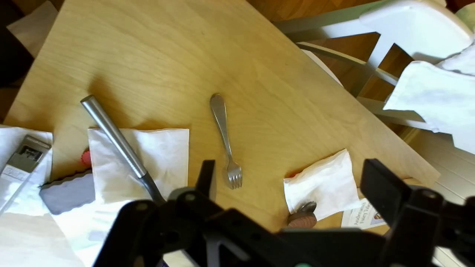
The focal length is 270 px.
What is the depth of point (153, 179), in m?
0.509
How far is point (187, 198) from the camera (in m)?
0.113
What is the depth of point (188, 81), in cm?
45.4
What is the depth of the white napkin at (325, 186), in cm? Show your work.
Physical size ≈ 16.7 cm
Opposite edges: (285, 199), (353, 177)
Size in the image = √((353 - 285)² + (199 - 177)²) = 71 px
Depth = focal length · physical size / size in the image = 270 · 16.7 / 71 = 63.5 cm
